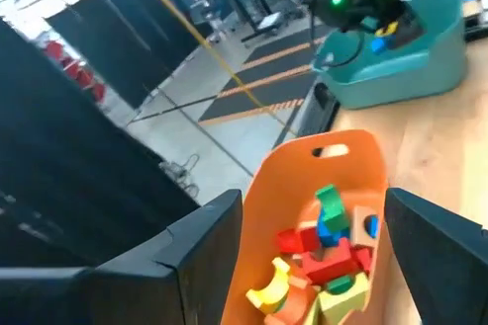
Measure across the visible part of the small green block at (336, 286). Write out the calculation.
Physical span ≈ 3.2 cm
Endpoints: (328, 291), (352, 279)
Span in pixels = √((352 − 328)² + (291 − 279)²) = 27 px
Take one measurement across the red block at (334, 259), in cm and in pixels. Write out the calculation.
Physical span ≈ 6.0 cm
Endpoints: (304, 271), (352, 253)
Span in pixels = √((352 − 304)² + (271 − 253)²) = 51 px
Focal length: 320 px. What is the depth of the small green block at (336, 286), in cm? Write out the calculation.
Distance = focal length × physical span ÷ span in pixels = 320 × 3.2 ÷ 27 = 37.9 cm
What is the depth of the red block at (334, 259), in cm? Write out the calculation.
Distance = focal length × physical span ÷ span in pixels = 320 × 6.0 ÷ 51 = 37.6 cm
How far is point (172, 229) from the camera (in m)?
0.075
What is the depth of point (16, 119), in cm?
107.7
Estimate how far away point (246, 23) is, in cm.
447.1
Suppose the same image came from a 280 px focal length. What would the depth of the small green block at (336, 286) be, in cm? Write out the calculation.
Distance = focal length × physical span ÷ span in pixels = 280 × 3.2 ÷ 27 = 33.2 cm
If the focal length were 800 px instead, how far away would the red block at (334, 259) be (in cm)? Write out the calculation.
Distance = focal length × physical span ÷ span in pixels = 800 × 6.0 ÷ 51 = 94.1 cm
